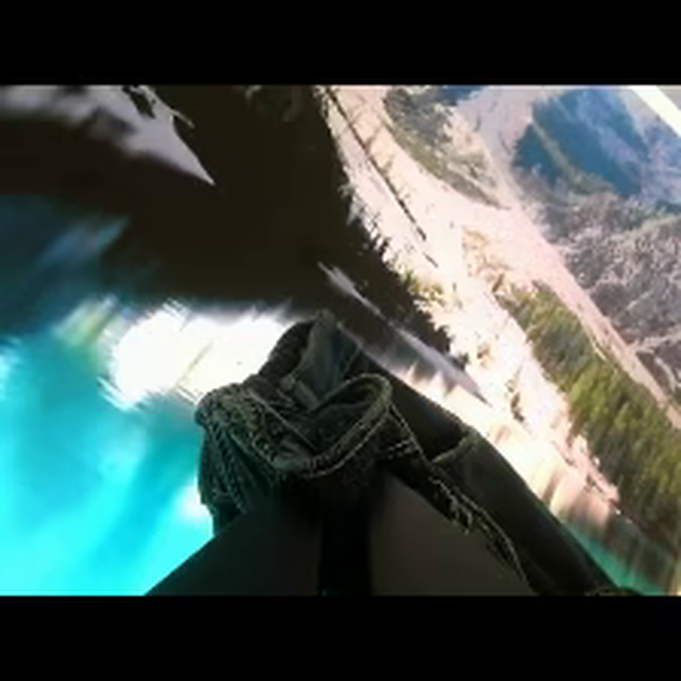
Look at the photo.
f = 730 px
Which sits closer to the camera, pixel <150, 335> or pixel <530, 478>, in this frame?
Pixel <150, 335>
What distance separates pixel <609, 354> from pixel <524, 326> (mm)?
77 mm
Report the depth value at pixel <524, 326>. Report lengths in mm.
505 mm
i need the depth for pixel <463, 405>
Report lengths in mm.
461 mm
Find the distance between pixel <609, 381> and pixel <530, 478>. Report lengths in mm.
109 mm
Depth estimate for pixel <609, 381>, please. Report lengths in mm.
524 mm
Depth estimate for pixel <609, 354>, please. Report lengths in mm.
532 mm
